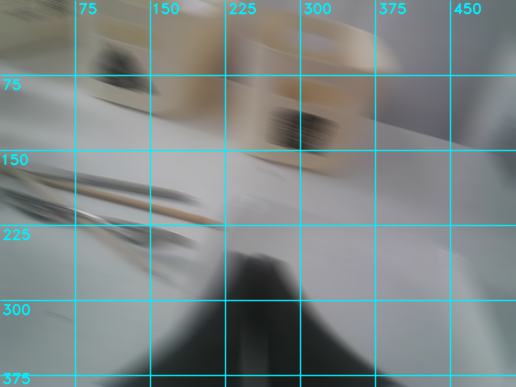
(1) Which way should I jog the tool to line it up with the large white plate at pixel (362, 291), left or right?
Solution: Should be right.
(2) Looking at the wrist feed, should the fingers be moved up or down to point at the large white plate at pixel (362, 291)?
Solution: Nudge it down.
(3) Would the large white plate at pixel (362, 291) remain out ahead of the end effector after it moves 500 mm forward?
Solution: no
